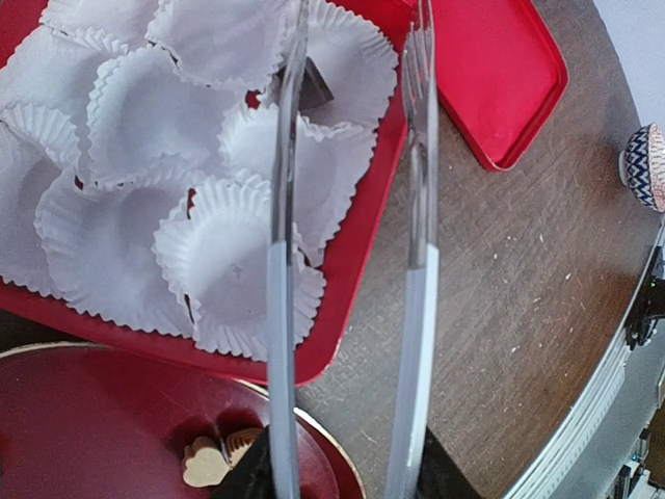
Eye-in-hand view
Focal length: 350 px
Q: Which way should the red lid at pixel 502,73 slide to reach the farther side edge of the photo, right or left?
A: left
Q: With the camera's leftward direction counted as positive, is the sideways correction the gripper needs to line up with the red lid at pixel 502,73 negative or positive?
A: negative
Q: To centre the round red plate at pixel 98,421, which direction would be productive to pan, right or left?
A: left
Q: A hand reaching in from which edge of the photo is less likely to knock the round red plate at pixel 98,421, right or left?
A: right
